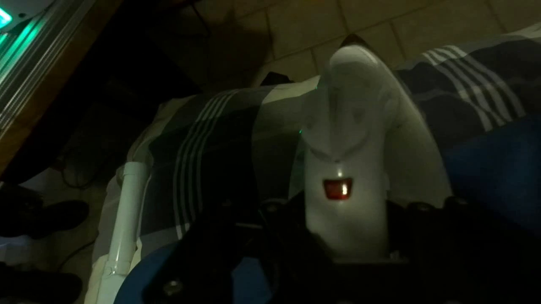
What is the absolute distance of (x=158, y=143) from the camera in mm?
410

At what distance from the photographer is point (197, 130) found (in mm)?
389

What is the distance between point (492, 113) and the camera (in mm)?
270

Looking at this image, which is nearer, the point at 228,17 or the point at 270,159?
the point at 270,159

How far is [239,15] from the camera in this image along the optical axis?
4.637 ft

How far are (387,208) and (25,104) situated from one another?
529mm

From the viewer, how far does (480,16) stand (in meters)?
1.087

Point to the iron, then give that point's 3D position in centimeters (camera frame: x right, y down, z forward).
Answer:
(346, 169), at (2.8, 0.6, 11.6)

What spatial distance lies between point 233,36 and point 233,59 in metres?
0.124

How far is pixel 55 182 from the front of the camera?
55.82 inches

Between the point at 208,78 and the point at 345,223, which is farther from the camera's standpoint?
the point at 208,78

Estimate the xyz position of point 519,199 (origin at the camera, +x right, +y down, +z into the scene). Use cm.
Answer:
(16.4, 3.0, 20.6)

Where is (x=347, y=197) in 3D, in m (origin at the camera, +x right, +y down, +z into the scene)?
(0.028, 0.016, 0.114)

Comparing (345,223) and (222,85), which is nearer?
(345,223)

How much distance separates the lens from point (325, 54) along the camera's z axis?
121.7 cm

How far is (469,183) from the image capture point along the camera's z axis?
21.8 cm

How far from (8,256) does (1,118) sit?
1270mm

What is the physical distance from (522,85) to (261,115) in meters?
0.250
